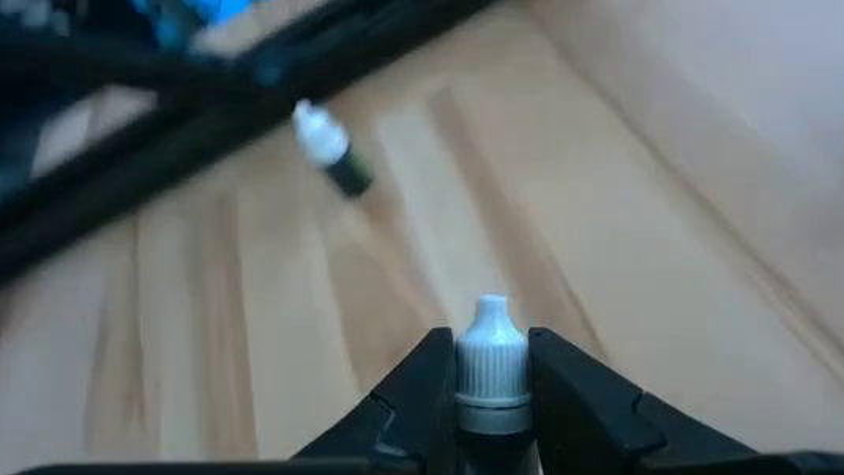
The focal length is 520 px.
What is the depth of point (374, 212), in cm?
23.9
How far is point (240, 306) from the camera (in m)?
0.238
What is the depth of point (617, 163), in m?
0.202
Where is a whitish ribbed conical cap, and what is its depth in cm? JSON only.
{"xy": [488, 366], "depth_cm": 9.3}
